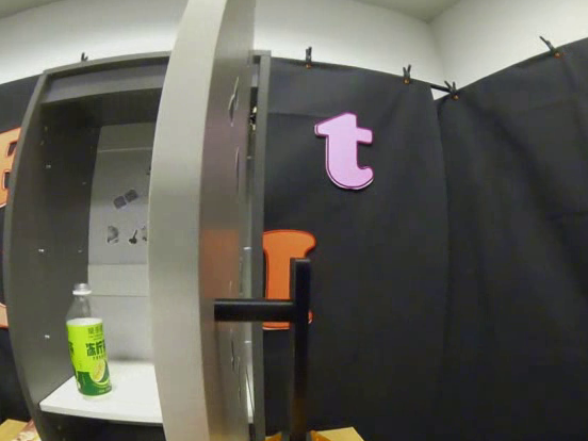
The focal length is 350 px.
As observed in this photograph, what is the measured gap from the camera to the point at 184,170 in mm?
102

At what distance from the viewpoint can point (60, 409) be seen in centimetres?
20.4

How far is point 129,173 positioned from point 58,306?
212 mm

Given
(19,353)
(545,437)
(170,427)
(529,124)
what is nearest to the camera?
(170,427)

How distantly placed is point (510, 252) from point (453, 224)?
27.0 cm

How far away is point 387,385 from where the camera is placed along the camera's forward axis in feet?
3.155

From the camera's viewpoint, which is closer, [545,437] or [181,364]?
[181,364]

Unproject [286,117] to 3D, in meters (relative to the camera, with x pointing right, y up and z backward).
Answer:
(-0.023, 0.357, -1.000)

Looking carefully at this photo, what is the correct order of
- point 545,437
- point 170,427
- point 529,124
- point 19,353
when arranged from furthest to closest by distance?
point 529,124, point 545,437, point 19,353, point 170,427

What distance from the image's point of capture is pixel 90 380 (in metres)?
0.235

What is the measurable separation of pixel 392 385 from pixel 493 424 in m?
0.378

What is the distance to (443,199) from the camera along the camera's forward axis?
109.1 centimetres

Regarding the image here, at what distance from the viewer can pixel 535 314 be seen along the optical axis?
0.716m

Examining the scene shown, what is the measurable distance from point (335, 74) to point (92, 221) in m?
0.974

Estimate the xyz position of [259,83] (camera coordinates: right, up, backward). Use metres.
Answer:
(-0.033, 0.154, -0.312)

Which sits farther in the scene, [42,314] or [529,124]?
[529,124]

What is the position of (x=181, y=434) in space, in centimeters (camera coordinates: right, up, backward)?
(-3.8, -7.8, -8.7)

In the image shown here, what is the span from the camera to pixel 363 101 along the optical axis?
3.540 feet

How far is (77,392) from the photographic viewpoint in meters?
0.242

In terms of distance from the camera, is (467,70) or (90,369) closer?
(90,369)

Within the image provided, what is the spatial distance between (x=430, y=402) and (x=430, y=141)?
1.052m

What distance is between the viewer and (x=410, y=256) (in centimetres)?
103.5

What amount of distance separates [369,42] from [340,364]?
1.414 metres
